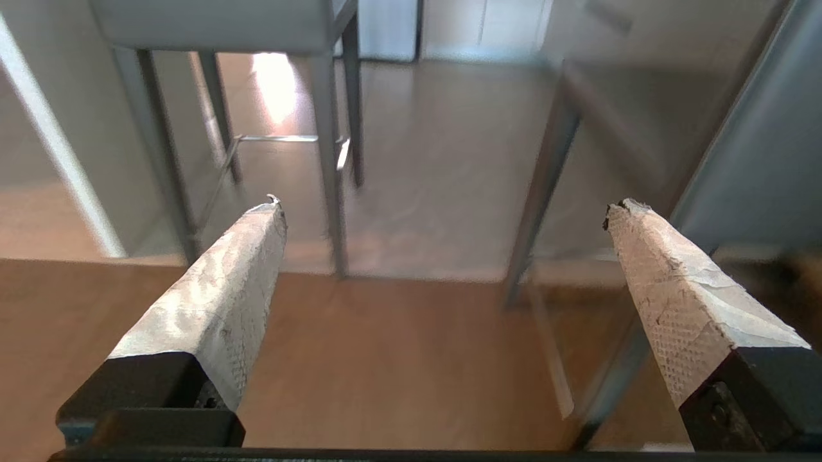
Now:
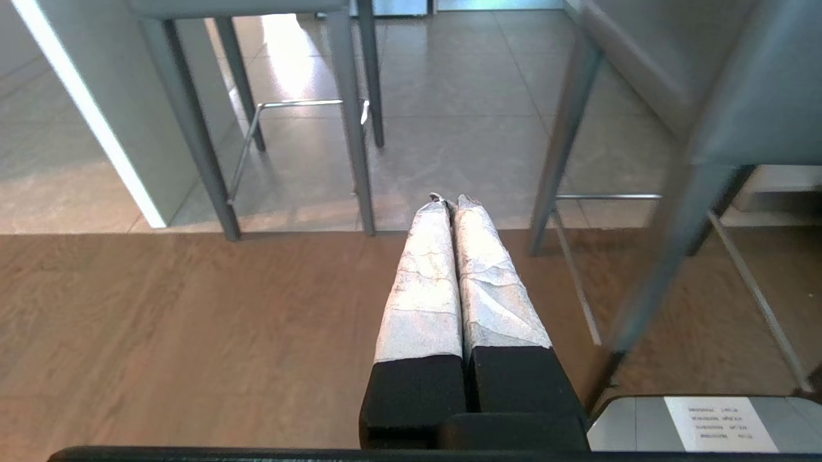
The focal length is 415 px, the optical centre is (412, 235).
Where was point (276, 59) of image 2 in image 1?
[261, 92]
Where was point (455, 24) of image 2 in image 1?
[441, 71]
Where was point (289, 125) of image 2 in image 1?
[266, 159]
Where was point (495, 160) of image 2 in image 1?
[472, 209]
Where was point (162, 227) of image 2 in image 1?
[121, 257]
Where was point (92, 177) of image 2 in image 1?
[52, 199]
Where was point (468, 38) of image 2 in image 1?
[453, 86]
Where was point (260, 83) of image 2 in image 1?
[241, 114]
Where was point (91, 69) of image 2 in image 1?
[58, 92]
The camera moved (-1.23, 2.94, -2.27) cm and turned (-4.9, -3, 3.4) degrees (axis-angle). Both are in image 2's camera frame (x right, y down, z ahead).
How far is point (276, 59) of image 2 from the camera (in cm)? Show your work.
In image 1: (261, 92)
Lens distortion: small
Without the rotation = (261, 92) rotated by (4.9, 3, -3.4) degrees = (271, 63)
Disparity in x = 271 - 276 = -5 px, too small to triangulate
Depth by eye ~ 188.6 cm
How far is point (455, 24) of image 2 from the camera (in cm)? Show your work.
In image 1: (441, 71)
Lens distortion: small
Without the rotation = (441, 71) rotated by (4.9, 3, -3.4) degrees = (453, 25)
Disparity in x = 453 - 455 = -2 px, too small to triangulate
Depth by eye ~ 219.1 cm
